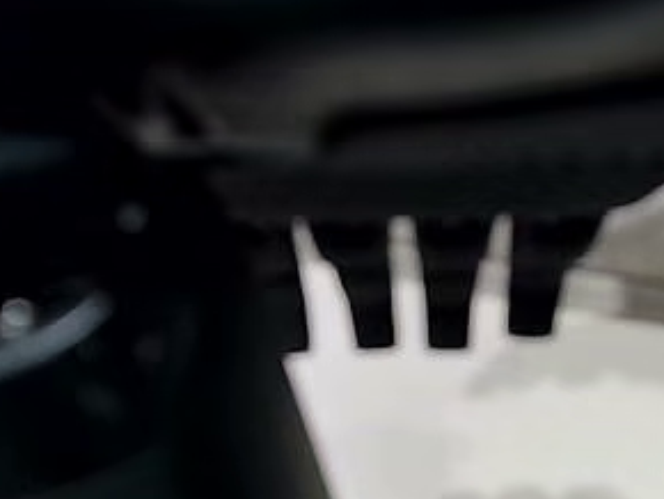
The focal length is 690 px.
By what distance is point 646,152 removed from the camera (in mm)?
62

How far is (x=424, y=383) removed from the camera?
279 millimetres

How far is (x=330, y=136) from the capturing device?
0.197 ft

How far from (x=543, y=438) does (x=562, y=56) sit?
205 mm

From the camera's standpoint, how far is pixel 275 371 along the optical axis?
6.8cm

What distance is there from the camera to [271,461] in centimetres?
6.5

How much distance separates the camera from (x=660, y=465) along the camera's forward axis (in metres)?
0.201

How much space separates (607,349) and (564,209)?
0.181 metres

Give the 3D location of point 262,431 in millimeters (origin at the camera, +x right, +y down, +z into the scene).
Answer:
(-6, 17, 65)

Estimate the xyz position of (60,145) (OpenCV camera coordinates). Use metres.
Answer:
(-0.021, -0.008, 0.060)

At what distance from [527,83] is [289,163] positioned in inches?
0.85

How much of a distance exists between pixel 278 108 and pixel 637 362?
0.671 feet

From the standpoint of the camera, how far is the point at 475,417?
0.836 ft

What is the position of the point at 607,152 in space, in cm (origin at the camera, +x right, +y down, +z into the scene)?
(2.5, -0.9, 6.2)

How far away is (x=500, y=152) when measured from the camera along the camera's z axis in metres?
0.062

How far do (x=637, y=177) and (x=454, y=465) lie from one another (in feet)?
0.670

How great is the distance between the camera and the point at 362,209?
0.235 feet

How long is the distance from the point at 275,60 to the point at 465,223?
0.067 m
